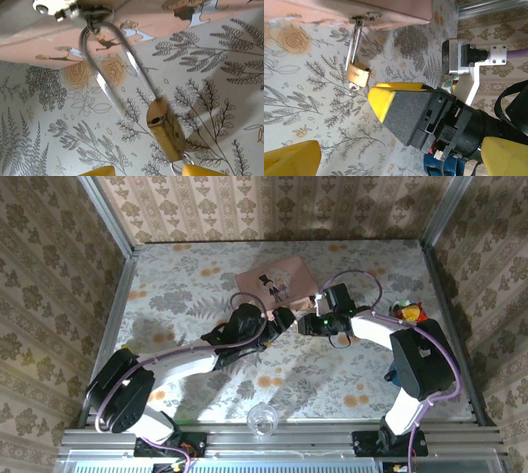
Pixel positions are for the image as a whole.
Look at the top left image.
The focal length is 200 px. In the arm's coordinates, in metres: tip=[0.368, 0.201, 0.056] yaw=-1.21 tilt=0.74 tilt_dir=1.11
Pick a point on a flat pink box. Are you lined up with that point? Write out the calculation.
Flat pink box: pixel (150, 0)
Where the gripper would land, going straight down: (171, 163)
Offset right in the picture ≈ 0.006 m (measured in the arm's xy plane; from this camera angle, the point appears left of the landing spot)
Offset up in the picture ≈ 0.083 m
Picture right, in the arm's axes = (cos(yaw), sin(yaw)) = (cos(-1.21), sin(-1.21)) = (0.353, -0.936)
Picture up, in the arm's axes = (-sin(yaw), cos(yaw)) = (0.936, 0.353)
Move = offset right × picture right + offset up × picture up = 0.006 × (0.353, -0.936) + 0.083 × (0.936, 0.353) = (0.080, 0.024) m
Target = tip + move = (0.368, 0.201) + (0.080, 0.024) = (0.448, 0.225) m
Distance to move = √(0.080² + 0.024²) = 0.084 m
Lined up (within 0.02 m)? 0.084 ≥ 0.02, so no
